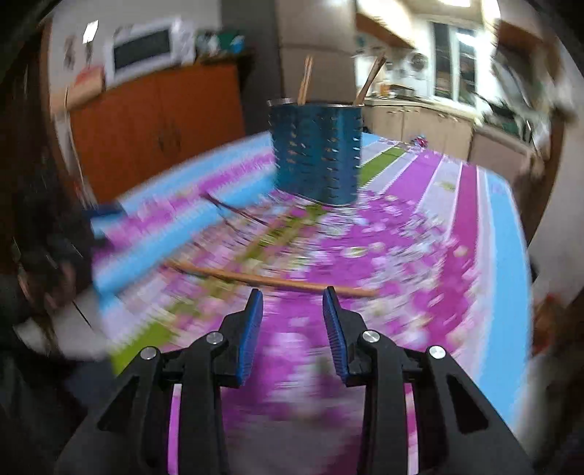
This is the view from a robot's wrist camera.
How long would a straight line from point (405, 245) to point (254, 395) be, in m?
approx. 0.214 m

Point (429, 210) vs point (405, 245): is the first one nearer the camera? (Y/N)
N

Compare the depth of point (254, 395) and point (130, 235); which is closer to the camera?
point (254, 395)

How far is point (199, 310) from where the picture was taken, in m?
approx. 0.191 m

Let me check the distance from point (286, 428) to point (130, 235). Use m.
approx. 0.355 m

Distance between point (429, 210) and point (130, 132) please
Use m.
approx. 1.034 m

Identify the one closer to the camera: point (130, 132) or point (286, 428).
point (286, 428)

